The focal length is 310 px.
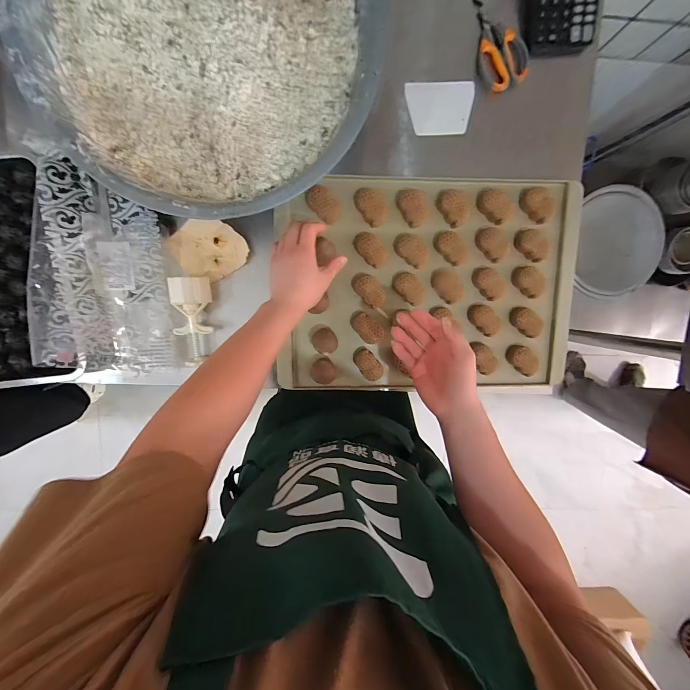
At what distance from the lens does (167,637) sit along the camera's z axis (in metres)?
0.17

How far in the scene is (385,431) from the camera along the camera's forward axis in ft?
1.72

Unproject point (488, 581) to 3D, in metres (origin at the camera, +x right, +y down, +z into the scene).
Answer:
(0.115, 0.190, 0.249)

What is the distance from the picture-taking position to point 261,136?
47.9 centimetres

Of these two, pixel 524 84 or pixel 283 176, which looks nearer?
pixel 283 176

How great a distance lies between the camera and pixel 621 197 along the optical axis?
44.46 inches

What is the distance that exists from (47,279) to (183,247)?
211 millimetres

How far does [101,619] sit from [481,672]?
0.703ft

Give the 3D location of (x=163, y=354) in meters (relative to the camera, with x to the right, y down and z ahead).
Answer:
(-0.337, 0.017, 0.575)

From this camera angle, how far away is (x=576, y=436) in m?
1.57

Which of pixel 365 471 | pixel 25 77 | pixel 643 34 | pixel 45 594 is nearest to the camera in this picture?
pixel 45 594

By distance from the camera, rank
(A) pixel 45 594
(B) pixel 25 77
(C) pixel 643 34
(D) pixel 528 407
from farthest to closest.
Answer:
1. (D) pixel 528 407
2. (C) pixel 643 34
3. (B) pixel 25 77
4. (A) pixel 45 594

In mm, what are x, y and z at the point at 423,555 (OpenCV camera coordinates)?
(66, 177, 261)

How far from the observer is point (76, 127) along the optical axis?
0.45 metres

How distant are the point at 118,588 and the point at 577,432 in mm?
1937

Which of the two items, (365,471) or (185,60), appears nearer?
(365,471)

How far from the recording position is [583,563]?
171.4 cm

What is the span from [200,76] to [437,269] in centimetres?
48.8

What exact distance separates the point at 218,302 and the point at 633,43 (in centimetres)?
115.1

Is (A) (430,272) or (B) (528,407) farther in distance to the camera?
(B) (528,407)

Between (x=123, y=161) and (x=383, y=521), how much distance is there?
24.08 inches

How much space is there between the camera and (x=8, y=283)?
0.55 metres

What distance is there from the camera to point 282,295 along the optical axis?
456 mm
